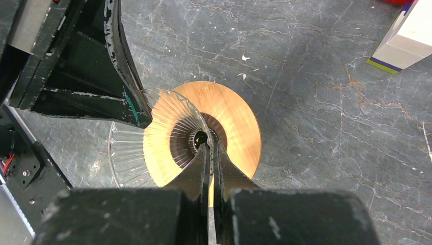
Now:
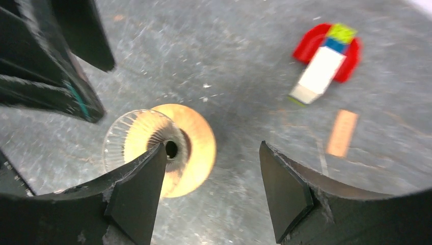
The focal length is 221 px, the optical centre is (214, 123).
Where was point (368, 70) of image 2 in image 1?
out of view
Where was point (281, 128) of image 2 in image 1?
[357, 109]
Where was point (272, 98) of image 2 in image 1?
[340, 65]
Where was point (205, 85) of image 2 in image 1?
[242, 57]
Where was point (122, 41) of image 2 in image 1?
[141, 15]
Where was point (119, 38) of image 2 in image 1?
[138, 12]
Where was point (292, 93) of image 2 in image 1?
[375, 54]
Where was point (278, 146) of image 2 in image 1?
[351, 134]
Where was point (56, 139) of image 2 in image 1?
[87, 134]
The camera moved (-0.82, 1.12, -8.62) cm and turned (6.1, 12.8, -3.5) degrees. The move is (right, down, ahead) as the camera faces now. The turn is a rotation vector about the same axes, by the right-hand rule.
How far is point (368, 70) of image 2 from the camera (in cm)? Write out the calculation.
Match in image 1: out of view, so can't triangulate
Depth ≈ 37.1 cm
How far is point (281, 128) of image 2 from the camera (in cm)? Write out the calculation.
Match in image 1: (357, 109)
Lens distortion: small
With the camera's turn undone = (357, 109) rotated by (-6.1, -12.8, 3.5) degrees = (295, 139)
Shift in x = 295 - 281 = 14 px
Pixels from centre = 295 - 214 = 81 px
Depth = (focal length * move right - pixels from centre * move ahead) / shift = (221 * (-0.82) - 81 * (-8.62)) / 14 = (-181.22 - (-698.22)) / 14 = 517 / 14 = 36.9 cm
